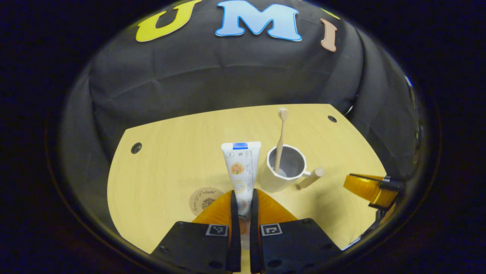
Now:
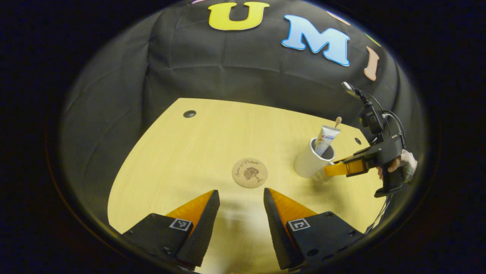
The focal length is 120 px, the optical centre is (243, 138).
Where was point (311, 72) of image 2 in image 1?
[256, 56]
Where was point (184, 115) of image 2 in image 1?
[132, 150]
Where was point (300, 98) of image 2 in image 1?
[251, 89]
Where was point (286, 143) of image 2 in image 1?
hidden
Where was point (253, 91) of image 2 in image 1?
[197, 96]
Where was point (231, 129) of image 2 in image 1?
[177, 155]
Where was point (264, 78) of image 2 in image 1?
[204, 79]
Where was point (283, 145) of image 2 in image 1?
hidden
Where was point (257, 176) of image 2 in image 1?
hidden
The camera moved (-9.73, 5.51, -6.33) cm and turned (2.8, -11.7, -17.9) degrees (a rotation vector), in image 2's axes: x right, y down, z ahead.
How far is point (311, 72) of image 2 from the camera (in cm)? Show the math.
In image 1: (256, 56)
Lens distortion: too large to triangulate
Depth ≈ 50.3 cm
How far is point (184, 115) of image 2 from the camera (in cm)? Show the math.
In image 1: (132, 150)
Lens distortion: too large to triangulate
Depth ≈ 44.8 cm
